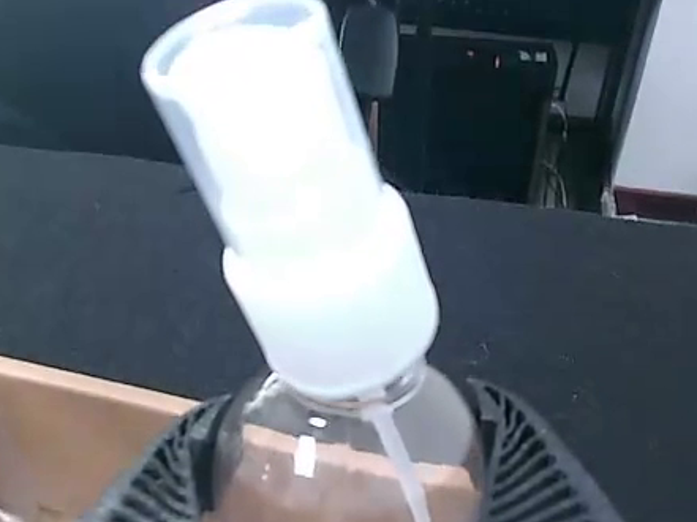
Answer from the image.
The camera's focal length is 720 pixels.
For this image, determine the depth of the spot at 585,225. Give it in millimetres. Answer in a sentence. It's about 319 mm away.
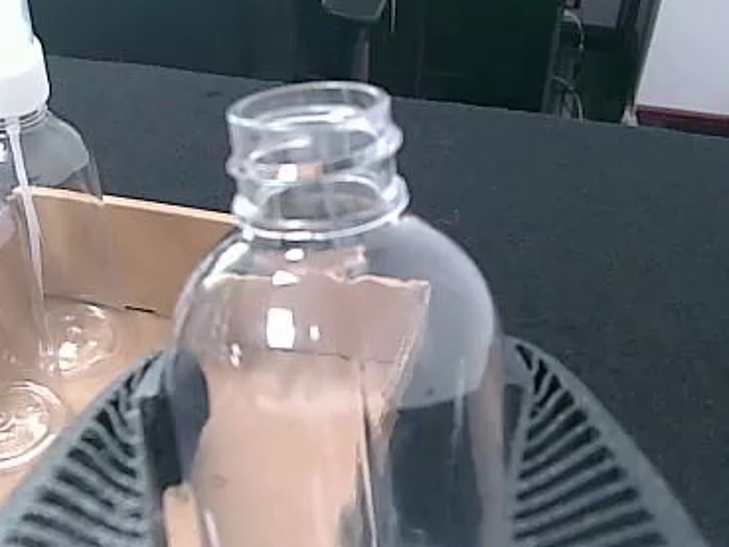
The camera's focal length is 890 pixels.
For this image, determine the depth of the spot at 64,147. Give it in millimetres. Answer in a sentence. It's about 280 mm away.
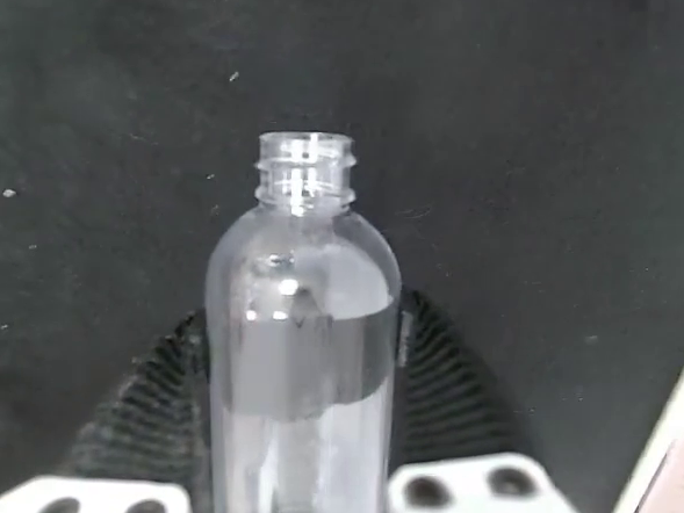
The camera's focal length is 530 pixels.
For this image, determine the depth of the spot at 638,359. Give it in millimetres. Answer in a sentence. It's about 190 mm away.
